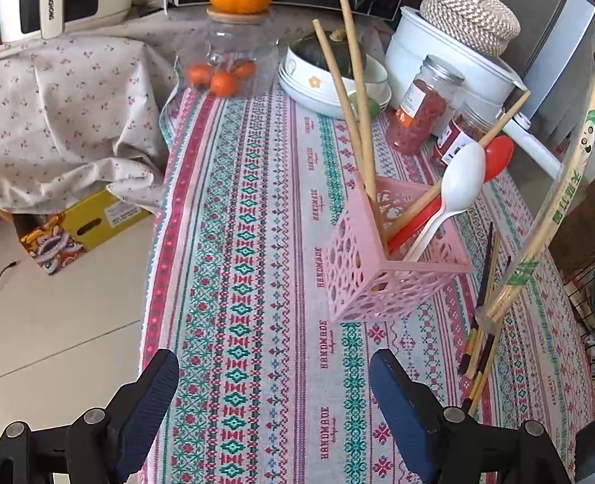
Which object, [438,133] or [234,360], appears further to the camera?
[438,133]

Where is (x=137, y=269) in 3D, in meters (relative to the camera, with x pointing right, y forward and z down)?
(-0.318, 0.546, 0.049)

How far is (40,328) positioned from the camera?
0.420 m

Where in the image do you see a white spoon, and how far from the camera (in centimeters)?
(459, 190), 18.2 centimeters

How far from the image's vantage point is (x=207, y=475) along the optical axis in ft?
0.507

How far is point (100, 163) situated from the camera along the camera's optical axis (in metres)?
0.443

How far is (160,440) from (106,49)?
0.489 meters

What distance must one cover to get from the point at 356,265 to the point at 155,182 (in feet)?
1.441

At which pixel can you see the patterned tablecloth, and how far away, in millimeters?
(255, 286), 247 millimeters

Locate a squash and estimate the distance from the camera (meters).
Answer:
[319, 60], 0.356 meters

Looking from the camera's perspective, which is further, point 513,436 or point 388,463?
point 388,463

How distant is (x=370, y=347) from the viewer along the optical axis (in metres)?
0.240

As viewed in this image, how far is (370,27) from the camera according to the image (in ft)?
1.823

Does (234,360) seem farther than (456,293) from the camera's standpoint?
No

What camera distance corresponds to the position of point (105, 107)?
1.272 feet

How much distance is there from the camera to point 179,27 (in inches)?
14.50

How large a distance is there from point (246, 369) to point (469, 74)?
469 millimetres

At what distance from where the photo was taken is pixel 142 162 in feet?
1.634

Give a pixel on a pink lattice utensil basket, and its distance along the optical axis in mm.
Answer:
(377,264), 167 mm

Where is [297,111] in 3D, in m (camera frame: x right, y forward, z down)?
(0.003, 0.407, -0.187)

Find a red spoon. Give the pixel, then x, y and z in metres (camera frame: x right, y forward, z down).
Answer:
(496, 162), at (0.145, 0.183, -0.061)

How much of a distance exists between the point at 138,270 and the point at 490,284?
59.8 centimetres
